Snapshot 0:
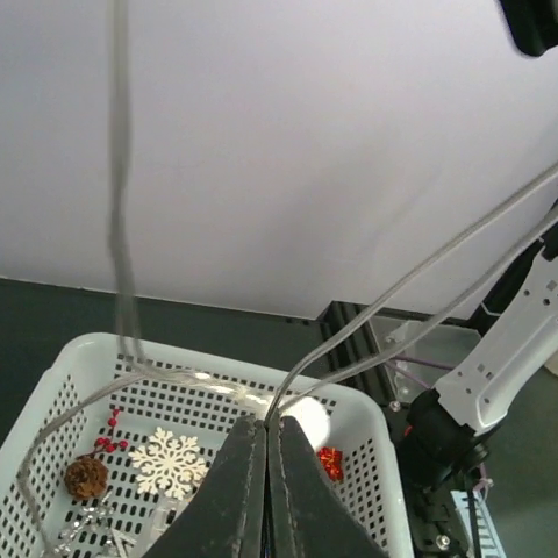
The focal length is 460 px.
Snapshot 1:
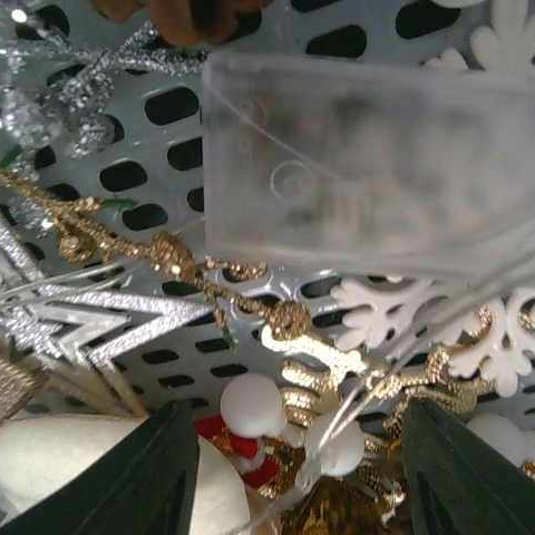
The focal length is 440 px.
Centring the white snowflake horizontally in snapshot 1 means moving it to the left.
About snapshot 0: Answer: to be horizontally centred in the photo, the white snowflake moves right.
